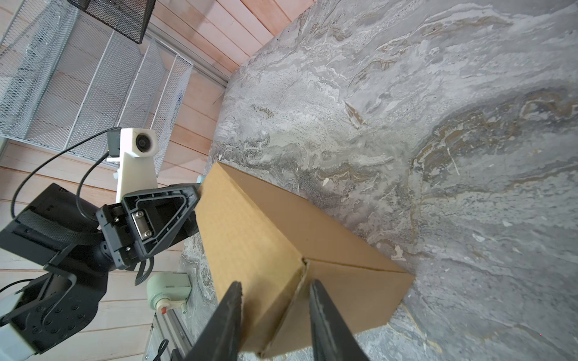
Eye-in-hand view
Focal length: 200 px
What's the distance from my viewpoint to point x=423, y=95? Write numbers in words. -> Twenty-two centimetres
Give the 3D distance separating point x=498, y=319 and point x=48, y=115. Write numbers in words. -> Eighty-one centimetres
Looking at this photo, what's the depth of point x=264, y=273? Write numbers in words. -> Ten centimetres
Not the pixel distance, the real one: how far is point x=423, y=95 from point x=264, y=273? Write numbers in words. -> Twenty-four centimetres
